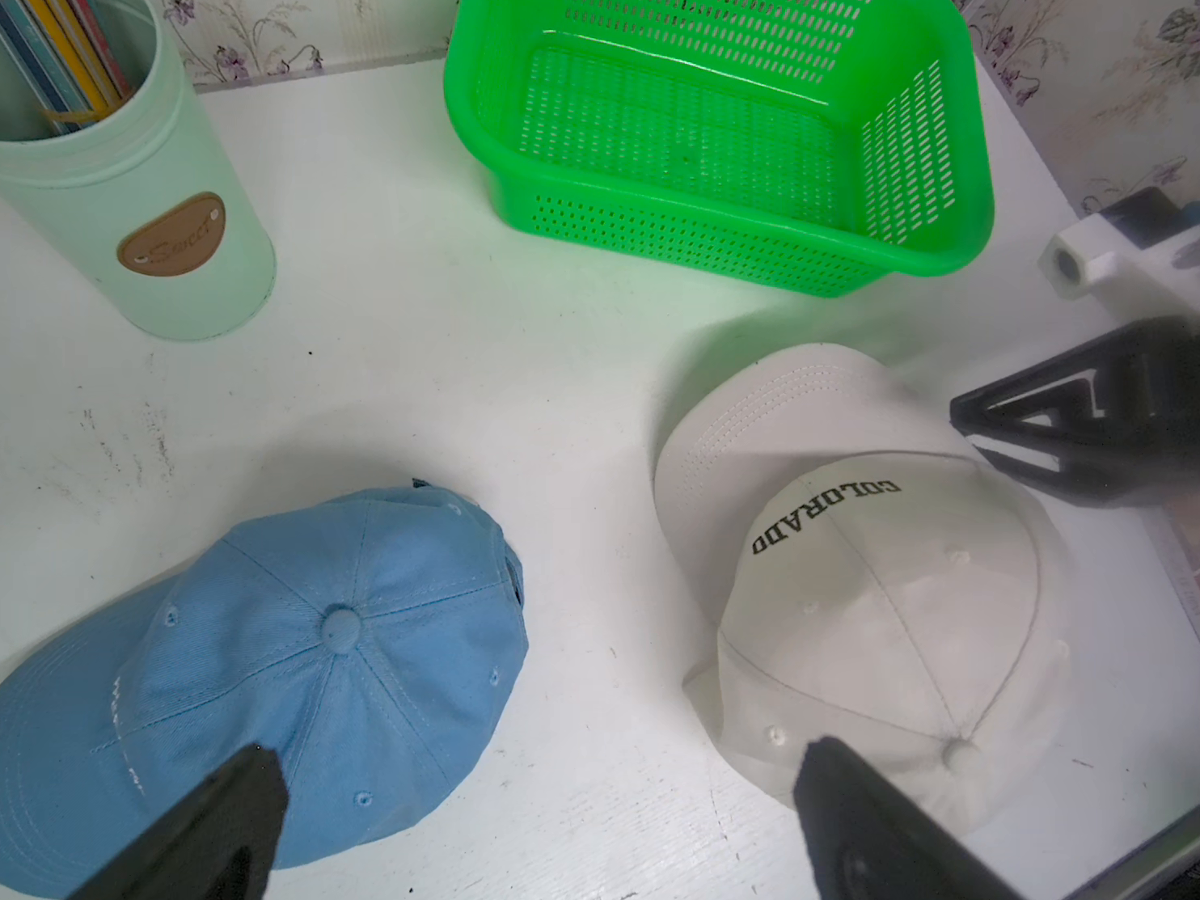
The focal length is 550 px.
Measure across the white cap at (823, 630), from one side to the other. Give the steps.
Real size ~ 19.8 cm
Opposite edges: (719, 749), (978, 456)
Size in the image = sqrt((978 - 719)**2 + (749 - 456)**2) = 391 px
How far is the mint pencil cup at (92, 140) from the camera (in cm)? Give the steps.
Real size ~ 10.1 cm
Opposite edges: (22, 216), (176, 52)
Size in the image = sqrt((176 - 22)**2 + (216 - 52)**2) = 225 px
Depth = focal length * real size / size in the image = 550 * 10.1 / 225 = 24.7 cm
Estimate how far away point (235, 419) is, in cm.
35.4
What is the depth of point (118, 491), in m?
0.333
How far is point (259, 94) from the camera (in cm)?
42.3
